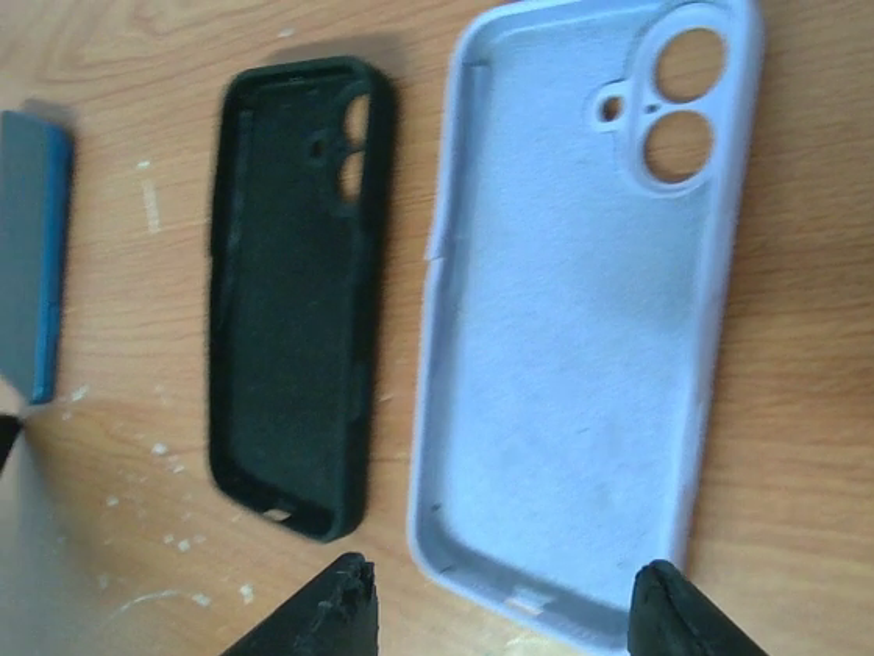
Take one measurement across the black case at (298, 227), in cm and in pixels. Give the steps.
Real span ~ 15.2 cm
Opposite edges: (275, 518), (312, 61)
Span in the image = sqrt((312 - 275)**2 + (518 - 61)**2) = 458 px
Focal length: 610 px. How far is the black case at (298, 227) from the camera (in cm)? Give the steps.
Distance from the camera = focal length * real span / span in the image = 610 * 15.2 / 458 = 20.2 cm
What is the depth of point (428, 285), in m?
0.164
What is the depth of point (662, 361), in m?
0.139
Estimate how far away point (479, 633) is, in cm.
17.7
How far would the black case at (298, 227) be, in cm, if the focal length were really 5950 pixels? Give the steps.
Distance from the camera = focal length * real span / span in the image = 5950 * 15.2 / 458 = 197.5 cm
